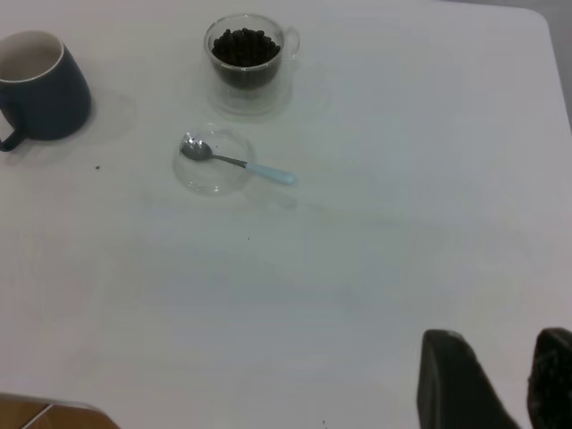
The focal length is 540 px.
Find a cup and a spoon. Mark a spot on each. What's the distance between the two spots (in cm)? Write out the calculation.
Cup: at (45, 91), depth ≈ 53.8 cm
Spoon: at (195, 149), depth ≈ 58.5 cm
Difference in the image plane ≈ 14.8 cm
Depth difference = 58.5 - 53.8 = 4.7 cm
Distance = sqrt(difference in the image plane^2 + depth difference^2) = sqrt(14.8^2 + 4.7^2) = 15.5 cm
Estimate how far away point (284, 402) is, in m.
0.452
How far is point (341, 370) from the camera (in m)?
0.466
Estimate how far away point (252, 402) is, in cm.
45.2
